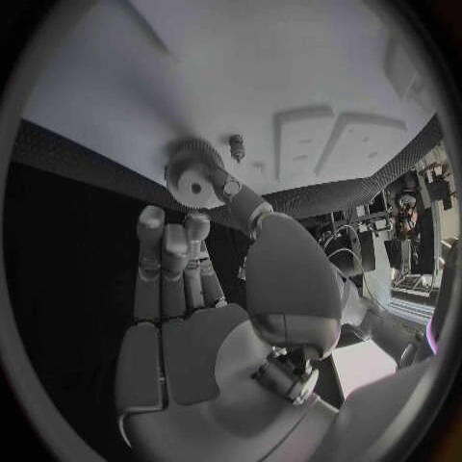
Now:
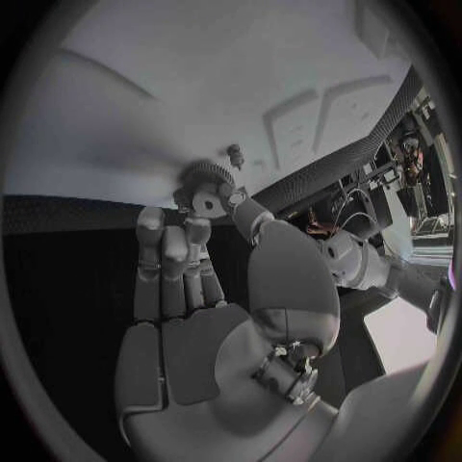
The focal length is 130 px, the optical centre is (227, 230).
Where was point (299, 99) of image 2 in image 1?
[314, 112]
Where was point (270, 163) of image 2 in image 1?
[270, 169]
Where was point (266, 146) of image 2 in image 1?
[269, 150]
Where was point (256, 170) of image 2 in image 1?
[254, 172]
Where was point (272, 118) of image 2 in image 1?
[283, 121]
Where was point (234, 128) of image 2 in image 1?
[241, 117]
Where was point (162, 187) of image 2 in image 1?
[154, 155]
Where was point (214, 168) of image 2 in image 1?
[211, 152]
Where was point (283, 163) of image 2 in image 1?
[283, 174]
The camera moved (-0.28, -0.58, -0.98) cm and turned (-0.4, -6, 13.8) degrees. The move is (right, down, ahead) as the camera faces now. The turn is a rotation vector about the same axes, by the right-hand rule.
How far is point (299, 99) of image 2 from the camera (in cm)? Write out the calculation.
Match in image 1: (314, 112)
Lens distortion: too large to triangulate
Depth ≈ 7.8 cm
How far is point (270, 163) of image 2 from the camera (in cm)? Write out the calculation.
Match in image 1: (270, 169)
Lens distortion: too large to triangulate
Depth ≈ 17.1 cm
